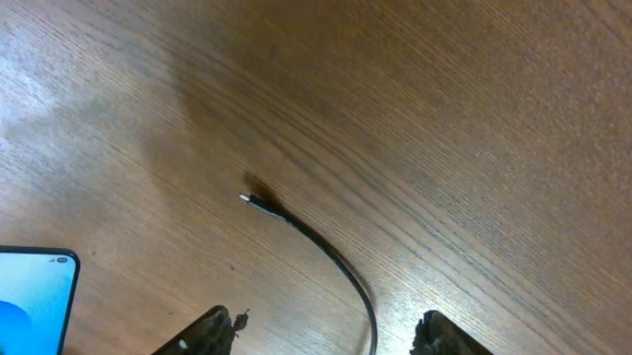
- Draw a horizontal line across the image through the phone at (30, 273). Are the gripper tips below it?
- Yes.
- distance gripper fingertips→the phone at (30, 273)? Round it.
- 19 centimeters in a straight line.
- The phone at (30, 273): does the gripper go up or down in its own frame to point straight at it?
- The gripper should go down.
